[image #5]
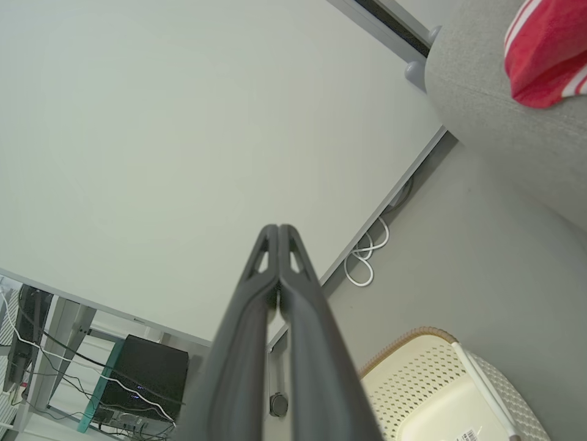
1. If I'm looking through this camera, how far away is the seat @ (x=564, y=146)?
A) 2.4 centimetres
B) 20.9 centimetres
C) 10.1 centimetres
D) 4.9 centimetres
B)
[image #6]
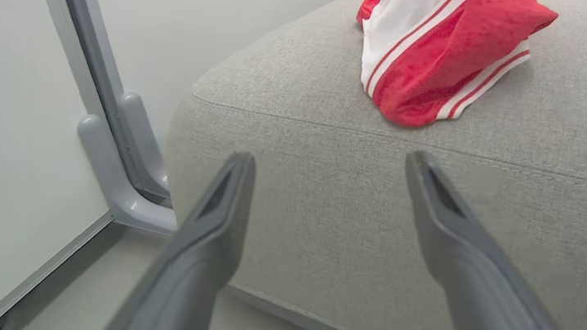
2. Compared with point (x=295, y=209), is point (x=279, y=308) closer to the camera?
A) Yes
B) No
B)
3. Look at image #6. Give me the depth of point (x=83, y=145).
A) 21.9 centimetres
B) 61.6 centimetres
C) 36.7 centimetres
B)
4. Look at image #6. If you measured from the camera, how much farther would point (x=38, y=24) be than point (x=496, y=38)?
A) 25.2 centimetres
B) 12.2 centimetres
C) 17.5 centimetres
A)
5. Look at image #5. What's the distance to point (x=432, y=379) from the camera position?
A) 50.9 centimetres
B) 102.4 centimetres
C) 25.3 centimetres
A)
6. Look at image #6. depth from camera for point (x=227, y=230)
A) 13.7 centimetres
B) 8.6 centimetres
B)
